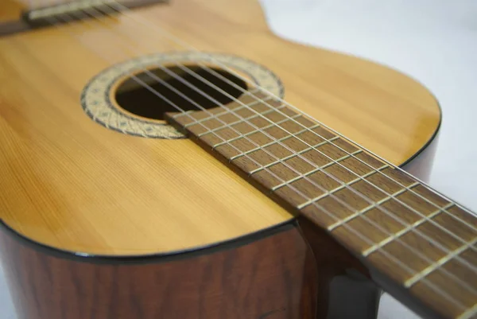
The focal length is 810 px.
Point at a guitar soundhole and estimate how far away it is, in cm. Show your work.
Position in the image: (180, 92)
Opposite edges: (116, 97), (245, 83)
Size in pixels = sqrt((245 - 116)^2 + (97 - 83)^2) = 130 px
Real size: about 9.4 cm
Distance = focal length * real size / size in pixels = 810 * 9.4 / 130 = 58.6 cm
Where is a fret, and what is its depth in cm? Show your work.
Position in the image: (316, 170)
Opposite edges: (272, 189), (361, 151)
Size in pixels = sqrt((361 - 272)^2 + (189 - 151)^2) = 97 px
Real size: about 5.1 cm
Distance = focal length * real size / size in pixels = 810 * 5.1 / 97 = 42.6 cm
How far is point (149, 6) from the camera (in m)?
0.70
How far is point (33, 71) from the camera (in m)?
0.57
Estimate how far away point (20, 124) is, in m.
0.50
